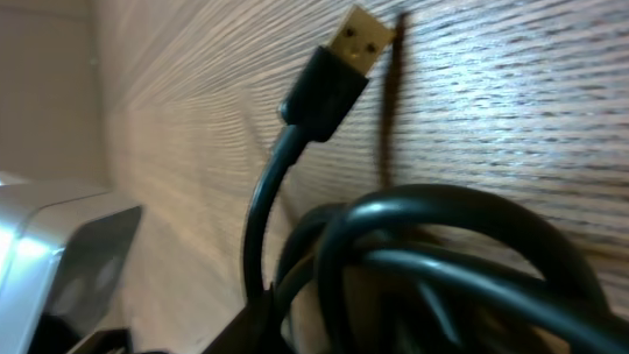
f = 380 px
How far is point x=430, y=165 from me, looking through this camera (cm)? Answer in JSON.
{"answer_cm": 8.5}
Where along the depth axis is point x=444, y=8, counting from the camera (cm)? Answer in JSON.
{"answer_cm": 7.7}
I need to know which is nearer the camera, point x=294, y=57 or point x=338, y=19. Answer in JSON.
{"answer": "point x=338, y=19"}
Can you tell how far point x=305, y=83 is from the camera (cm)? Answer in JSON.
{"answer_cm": 8.5}
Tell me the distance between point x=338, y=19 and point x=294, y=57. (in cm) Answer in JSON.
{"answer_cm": 2.6}
